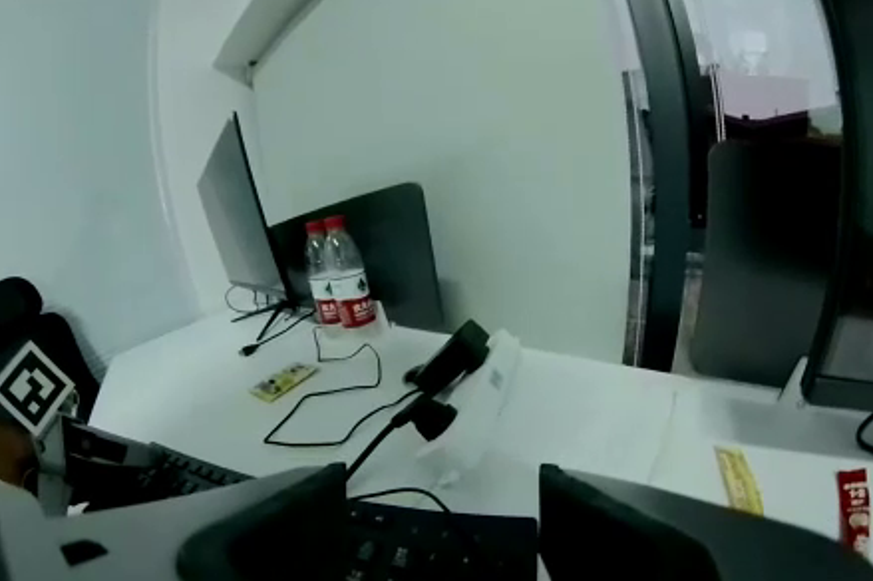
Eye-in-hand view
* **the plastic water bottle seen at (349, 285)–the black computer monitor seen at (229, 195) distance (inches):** 15
